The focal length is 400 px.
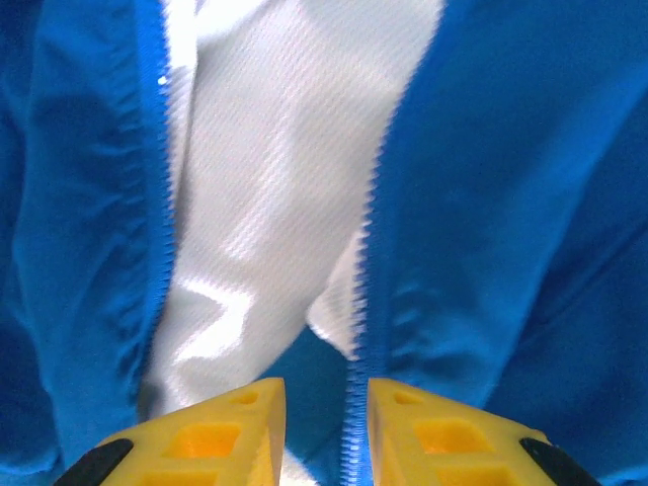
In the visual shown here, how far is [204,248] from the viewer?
15.1cm

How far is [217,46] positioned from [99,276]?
0.093 m

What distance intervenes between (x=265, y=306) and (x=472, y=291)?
0.075 meters

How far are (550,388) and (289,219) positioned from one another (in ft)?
0.338

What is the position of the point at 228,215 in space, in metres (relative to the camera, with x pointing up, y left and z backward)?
(0.012, 0.035, -0.146)

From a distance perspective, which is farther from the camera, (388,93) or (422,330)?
(388,93)

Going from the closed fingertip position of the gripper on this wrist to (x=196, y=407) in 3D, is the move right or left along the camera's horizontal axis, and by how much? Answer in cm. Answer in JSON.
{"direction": "left", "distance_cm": 2.5}

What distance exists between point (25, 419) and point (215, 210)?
125mm

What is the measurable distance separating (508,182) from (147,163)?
0.390ft

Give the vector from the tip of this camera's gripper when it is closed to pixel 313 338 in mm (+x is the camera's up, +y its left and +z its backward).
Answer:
(2, 5, -52)

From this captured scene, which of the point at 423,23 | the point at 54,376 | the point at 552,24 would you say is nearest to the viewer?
the point at 552,24

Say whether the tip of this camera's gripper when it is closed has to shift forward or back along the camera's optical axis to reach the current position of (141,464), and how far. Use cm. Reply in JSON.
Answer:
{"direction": "back", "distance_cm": 3.6}

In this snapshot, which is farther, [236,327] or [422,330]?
[236,327]

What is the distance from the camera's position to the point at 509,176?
105mm

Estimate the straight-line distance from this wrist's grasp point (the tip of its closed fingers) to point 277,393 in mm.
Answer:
16

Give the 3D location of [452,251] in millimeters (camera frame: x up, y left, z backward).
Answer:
(-1, -35, -109)

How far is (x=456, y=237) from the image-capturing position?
0.109 m

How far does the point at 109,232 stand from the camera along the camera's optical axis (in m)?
0.142

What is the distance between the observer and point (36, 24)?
141 millimetres

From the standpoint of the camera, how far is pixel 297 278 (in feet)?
0.480

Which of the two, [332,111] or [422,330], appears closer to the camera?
[422,330]

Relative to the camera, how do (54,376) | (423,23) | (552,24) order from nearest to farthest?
1. (552,24)
2. (423,23)
3. (54,376)

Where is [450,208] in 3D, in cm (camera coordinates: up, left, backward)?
(1.1, -3.4, -10.8)

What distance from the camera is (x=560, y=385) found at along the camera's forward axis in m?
0.126

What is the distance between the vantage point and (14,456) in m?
0.163

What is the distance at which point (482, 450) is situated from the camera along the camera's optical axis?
0.064m

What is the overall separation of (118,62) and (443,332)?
0.457 ft
